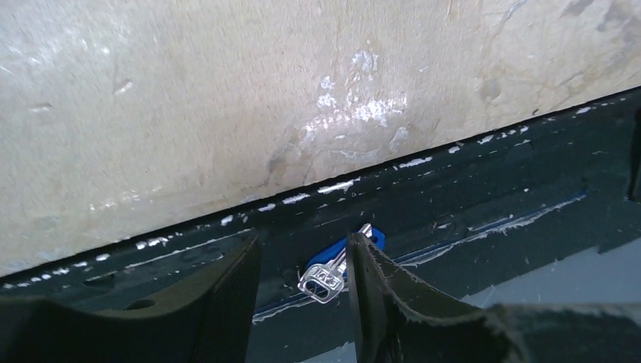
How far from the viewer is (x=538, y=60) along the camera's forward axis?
175 millimetres

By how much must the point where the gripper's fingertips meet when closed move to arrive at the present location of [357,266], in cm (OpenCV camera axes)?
(2.0, 0.8, -2.1)

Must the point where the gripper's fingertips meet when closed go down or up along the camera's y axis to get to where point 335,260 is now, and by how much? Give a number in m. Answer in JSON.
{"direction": "down", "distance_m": 0.019}

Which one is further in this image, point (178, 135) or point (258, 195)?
point (258, 195)

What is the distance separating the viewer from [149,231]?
0.152 metres

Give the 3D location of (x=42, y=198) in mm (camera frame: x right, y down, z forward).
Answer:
(-117, 6, 134)

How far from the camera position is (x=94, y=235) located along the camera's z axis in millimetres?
146

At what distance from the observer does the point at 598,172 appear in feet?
0.715

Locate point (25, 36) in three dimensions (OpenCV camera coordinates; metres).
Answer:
(-0.105, -0.051, 0.113)

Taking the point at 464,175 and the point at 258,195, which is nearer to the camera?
the point at 258,195

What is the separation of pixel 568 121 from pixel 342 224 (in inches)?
5.90

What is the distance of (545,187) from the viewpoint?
21.0cm

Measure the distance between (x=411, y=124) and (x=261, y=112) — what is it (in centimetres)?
7.7

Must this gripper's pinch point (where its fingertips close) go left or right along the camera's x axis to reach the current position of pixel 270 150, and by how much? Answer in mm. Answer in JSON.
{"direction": "left", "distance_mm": 18}

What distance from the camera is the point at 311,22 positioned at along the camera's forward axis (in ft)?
0.449

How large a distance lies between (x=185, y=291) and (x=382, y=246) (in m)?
0.126

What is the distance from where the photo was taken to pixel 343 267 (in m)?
0.183

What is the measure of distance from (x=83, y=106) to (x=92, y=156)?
2.0cm

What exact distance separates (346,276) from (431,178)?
0.073m

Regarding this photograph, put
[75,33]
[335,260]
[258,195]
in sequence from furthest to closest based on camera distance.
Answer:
[335,260] → [258,195] → [75,33]

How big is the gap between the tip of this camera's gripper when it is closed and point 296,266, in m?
0.039

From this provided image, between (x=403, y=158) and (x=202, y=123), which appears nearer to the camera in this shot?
(x=202, y=123)

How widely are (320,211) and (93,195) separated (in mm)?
103

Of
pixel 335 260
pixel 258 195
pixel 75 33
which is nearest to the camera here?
pixel 75 33

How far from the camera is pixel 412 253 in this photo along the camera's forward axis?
198mm

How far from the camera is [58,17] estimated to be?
0.113 m

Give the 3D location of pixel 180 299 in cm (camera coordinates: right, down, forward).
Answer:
(-3.4, 2.8, 7.8)
